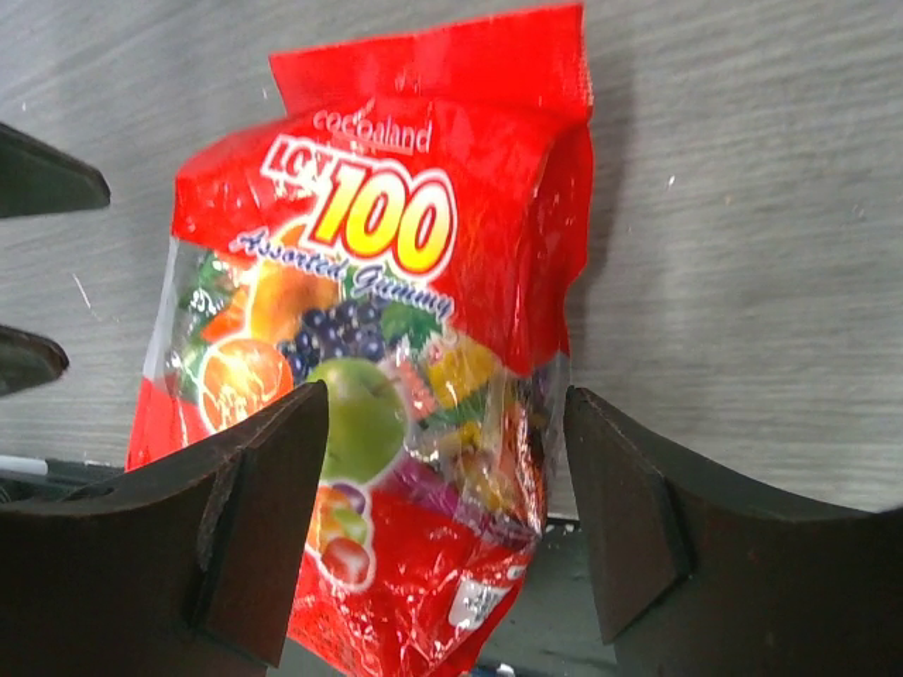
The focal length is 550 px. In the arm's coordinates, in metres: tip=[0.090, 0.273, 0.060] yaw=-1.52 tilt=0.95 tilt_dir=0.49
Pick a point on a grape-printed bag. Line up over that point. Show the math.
Grape-printed bag: pixel (381, 243)
Where the gripper would land: (446, 403)
Error right in the picture ≈ -0.024 m
Error up in the picture ≈ 0.045 m
Picture right, in the arm's axes = (cos(yaw), sin(yaw)) = (cos(-1.52), sin(-1.52)) = (0.051, -0.999)
Picture up, in the arm's axes = (-sin(yaw), cos(yaw)) = (0.999, 0.051)
Move = error right × picture right + error up × picture up = -0.024 × (0.051, -0.999) + 0.045 × (0.999, 0.051) = (0.044, 0.026) m
Goal = tip + move = (0.090, 0.273) + (0.044, 0.026) = (0.134, 0.299) m
Length of the move = √(0.044² + 0.026²) = 0.051 m
Lined up already (within 0.02 m)? 0.051 ≥ 0.02, so no
